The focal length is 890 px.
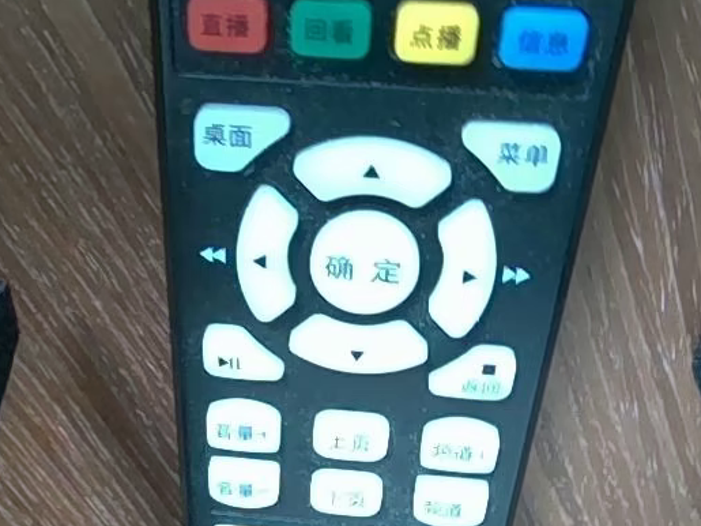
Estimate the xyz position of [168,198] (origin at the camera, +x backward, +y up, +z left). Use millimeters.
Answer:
(-107, 8, 22)

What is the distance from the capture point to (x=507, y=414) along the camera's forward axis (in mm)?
120

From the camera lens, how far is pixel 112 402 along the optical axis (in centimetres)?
14.8

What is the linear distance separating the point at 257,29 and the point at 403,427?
5.7 cm

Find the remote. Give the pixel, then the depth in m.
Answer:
(369, 304), 0.112 m

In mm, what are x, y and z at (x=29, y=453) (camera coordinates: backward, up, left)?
(-154, -35, 59)

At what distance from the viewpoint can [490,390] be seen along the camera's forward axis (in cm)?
11.8

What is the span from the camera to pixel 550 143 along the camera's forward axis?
0.101 m

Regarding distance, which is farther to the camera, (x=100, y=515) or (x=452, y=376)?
(x=100, y=515)

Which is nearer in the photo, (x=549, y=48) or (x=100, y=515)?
(x=549, y=48)

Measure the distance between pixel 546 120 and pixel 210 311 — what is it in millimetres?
47

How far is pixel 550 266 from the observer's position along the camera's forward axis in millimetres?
110

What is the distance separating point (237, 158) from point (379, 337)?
0.097ft

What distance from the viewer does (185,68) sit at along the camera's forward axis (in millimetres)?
99

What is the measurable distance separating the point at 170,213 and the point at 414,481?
0.052m

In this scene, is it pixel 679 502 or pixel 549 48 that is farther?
pixel 679 502

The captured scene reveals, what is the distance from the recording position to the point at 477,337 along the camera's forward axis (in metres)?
0.114

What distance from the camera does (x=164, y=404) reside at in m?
0.148
